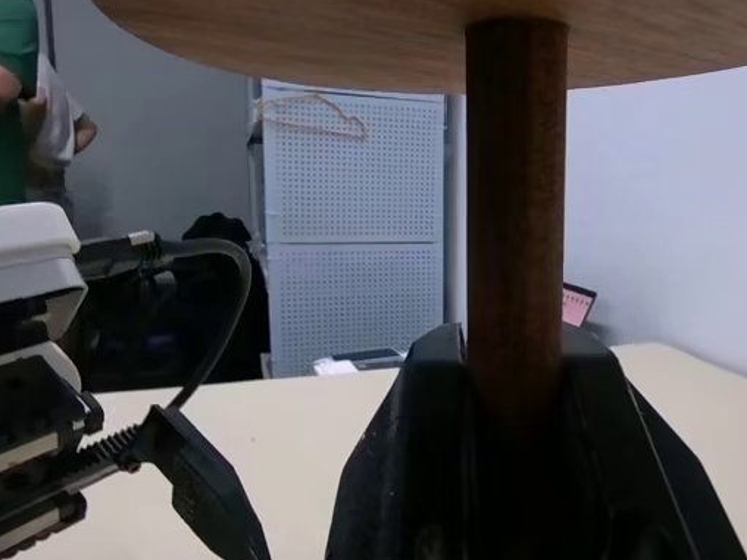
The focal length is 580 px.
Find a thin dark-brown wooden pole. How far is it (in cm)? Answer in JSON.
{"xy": [515, 58], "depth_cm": 7.1}
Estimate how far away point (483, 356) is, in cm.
7.2
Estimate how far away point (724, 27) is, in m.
0.076
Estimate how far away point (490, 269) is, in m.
0.071
